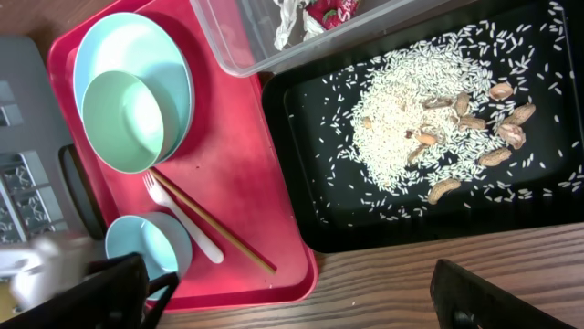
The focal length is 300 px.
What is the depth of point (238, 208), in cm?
37.1
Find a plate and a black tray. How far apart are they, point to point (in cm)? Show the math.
Plate: at (126, 45), depth: about 36.6 cm
Black tray: at (339, 227), depth: about 33.3 cm
Difference in the image plane: about 34.0 cm
Depth difference = 36.6 - 33.3 = 3.3 cm
Distance = sqrt(difference in the image plane^2 + depth difference^2) = sqrt(34.0^2 + 3.3^2) = 34.2 cm
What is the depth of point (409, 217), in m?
0.307
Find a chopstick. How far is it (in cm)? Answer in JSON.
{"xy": [169, 185], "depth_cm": 38.9}
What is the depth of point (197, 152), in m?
0.372
